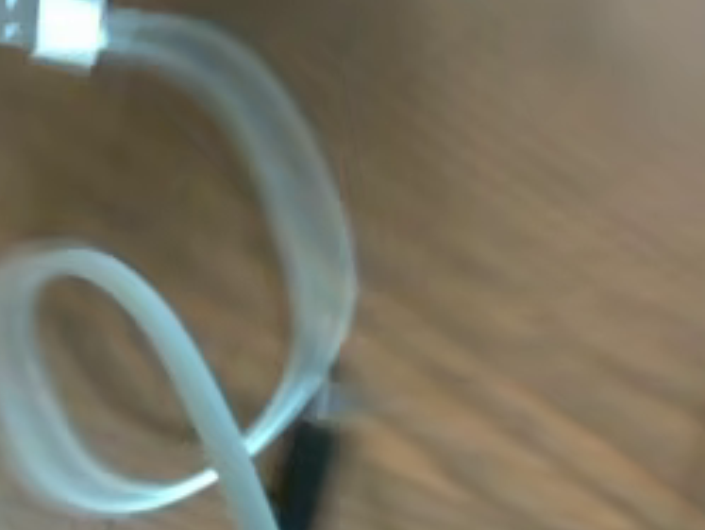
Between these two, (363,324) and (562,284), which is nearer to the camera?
(363,324)

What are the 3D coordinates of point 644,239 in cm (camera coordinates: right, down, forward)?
(8.9, -0.7, 28.2)

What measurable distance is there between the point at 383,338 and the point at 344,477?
3.7cm

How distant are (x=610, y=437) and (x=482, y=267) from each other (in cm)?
6.9

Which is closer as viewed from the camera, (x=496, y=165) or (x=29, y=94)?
(x=29, y=94)

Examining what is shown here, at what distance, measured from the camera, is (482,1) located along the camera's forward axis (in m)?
0.257

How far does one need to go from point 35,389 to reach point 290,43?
10.2 centimetres

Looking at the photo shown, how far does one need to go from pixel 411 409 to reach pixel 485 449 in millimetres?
27

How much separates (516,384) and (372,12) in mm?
107

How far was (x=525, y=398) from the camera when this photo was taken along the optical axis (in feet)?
0.852

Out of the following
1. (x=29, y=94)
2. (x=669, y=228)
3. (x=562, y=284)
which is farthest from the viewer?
(x=669, y=228)

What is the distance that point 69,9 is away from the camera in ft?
0.674

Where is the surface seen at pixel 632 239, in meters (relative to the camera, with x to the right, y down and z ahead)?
(0.084, -0.007, 0.280)

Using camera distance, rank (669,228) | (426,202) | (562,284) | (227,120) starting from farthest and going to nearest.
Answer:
(669,228) > (562,284) > (426,202) > (227,120)

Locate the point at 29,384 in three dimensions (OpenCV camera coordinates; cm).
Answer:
(-7.0, 2.6, 19.8)

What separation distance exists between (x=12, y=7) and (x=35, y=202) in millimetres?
41

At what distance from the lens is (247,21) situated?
0.225 meters

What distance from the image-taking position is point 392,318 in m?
0.240

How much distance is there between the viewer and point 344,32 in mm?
236

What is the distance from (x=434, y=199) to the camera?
0.247m

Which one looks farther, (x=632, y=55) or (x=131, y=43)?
(x=632, y=55)

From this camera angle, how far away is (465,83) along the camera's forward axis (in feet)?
0.832

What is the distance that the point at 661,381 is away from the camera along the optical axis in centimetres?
28.4
